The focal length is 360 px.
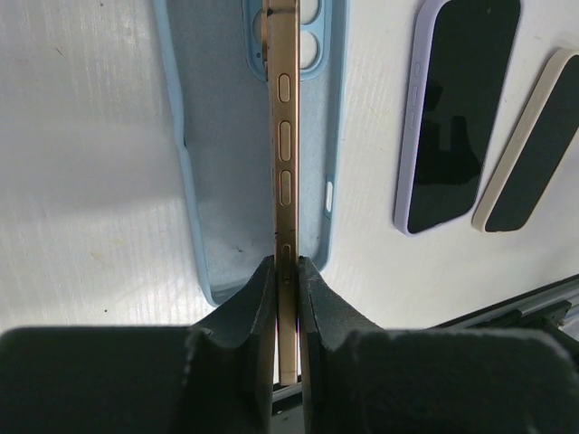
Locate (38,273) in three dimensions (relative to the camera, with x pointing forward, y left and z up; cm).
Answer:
(16.0, 11.2, -2.1)

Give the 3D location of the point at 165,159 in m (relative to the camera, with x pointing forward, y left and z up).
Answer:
(0.160, 0.055, 0.030)

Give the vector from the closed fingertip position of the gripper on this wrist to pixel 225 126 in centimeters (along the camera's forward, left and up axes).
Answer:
(1.5, 2.7, 6.4)

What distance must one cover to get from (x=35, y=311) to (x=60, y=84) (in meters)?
0.106

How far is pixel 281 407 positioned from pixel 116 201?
23.5 cm

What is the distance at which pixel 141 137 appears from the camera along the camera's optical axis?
0.152 metres

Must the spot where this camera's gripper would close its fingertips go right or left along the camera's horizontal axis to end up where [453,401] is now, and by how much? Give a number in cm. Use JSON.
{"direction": "right", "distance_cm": 1.6}

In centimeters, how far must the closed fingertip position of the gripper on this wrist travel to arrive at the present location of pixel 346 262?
11.4

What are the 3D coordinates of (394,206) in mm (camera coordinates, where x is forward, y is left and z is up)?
(249, -76, 14)

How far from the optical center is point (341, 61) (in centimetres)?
17.7

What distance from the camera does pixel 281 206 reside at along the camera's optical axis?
0.349ft

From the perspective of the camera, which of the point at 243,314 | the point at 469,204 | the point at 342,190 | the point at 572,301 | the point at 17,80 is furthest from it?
the point at 572,301

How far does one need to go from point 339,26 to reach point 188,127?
87 mm

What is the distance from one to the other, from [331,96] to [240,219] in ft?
0.265

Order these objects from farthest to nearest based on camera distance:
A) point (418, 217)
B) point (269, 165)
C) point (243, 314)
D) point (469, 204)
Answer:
point (469, 204)
point (418, 217)
point (269, 165)
point (243, 314)

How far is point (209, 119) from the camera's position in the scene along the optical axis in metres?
0.160

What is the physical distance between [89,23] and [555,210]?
0.440 meters

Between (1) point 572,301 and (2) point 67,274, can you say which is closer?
(2) point 67,274

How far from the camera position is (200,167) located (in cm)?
16.9

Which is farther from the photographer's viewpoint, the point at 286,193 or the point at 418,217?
the point at 418,217

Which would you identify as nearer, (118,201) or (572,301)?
(118,201)

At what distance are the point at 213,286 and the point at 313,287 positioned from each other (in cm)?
11.4

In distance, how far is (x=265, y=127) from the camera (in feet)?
0.575

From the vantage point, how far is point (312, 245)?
0.229 meters

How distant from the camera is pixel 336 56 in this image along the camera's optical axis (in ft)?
0.575

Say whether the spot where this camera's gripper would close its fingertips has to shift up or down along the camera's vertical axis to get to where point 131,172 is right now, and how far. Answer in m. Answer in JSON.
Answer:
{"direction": "up", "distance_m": 0.041}

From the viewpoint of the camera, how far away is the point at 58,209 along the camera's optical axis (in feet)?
0.493
